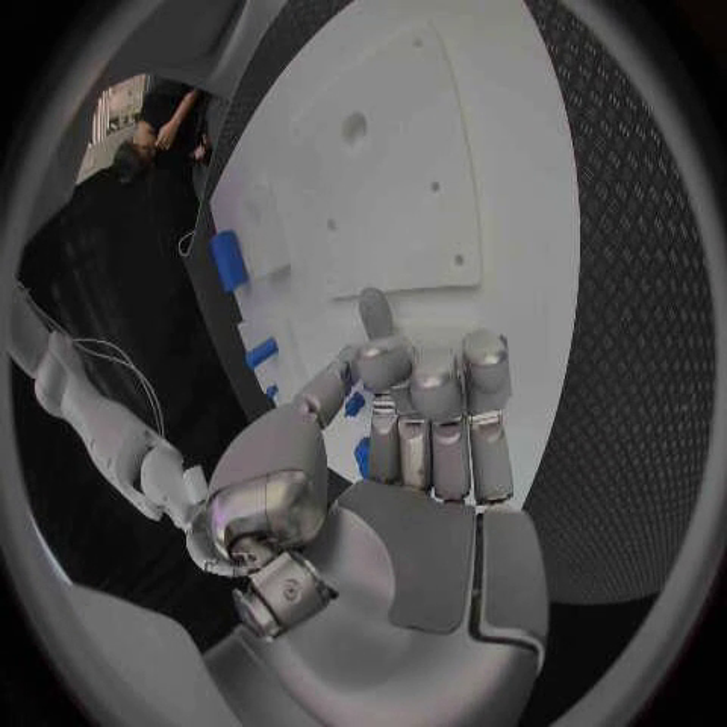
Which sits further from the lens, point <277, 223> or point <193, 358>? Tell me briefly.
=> Farther: point <193, 358>
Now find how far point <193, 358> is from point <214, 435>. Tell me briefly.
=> My estimate is 236 mm.
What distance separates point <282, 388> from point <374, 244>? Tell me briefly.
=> 212 mm or so.
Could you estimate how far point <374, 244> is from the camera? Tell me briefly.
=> Its depth is about 112 mm.
